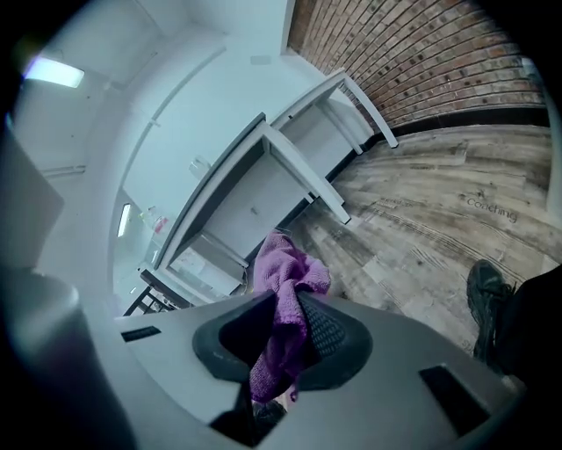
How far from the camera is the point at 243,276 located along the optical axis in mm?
1482

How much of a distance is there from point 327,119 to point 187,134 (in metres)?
1.525

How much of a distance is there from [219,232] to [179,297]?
172.1 centimetres

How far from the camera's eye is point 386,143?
98.2cm

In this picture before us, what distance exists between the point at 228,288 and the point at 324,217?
129.6 cm

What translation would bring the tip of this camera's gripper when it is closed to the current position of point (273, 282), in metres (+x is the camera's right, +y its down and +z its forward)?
(-0.003, -0.003, 0.007)

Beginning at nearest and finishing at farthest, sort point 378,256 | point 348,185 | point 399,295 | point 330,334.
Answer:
point 330,334, point 399,295, point 378,256, point 348,185

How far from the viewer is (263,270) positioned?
12.4 cm

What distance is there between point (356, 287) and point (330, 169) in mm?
1302

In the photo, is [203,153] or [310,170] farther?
[203,153]

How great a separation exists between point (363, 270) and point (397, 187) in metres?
0.520

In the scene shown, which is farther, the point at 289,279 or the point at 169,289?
the point at 169,289

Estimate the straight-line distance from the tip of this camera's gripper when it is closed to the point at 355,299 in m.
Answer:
0.472

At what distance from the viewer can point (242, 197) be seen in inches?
53.74

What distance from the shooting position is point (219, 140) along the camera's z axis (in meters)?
1.146

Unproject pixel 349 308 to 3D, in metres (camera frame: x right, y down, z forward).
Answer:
(0.040, 0.050, 0.070)

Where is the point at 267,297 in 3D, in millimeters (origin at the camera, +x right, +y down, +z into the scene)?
(-13, 53, 92)

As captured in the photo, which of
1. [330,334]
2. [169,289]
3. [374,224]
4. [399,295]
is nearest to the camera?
[330,334]

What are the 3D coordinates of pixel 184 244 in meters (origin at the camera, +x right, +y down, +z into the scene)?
(-0.920, 0.168, 1.054)

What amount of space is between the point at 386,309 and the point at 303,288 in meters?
0.422

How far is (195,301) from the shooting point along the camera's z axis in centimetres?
219.5

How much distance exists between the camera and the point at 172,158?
3.685ft

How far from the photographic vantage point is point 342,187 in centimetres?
114.2

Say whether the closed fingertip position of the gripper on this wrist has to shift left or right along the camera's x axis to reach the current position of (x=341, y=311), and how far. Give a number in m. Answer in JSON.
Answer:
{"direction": "right", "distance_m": 0.040}

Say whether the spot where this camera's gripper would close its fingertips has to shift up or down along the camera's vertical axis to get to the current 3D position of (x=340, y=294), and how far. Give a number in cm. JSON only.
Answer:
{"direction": "down", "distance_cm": 22.7}

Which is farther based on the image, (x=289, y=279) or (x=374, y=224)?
(x=374, y=224)

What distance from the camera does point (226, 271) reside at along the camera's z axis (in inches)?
52.37
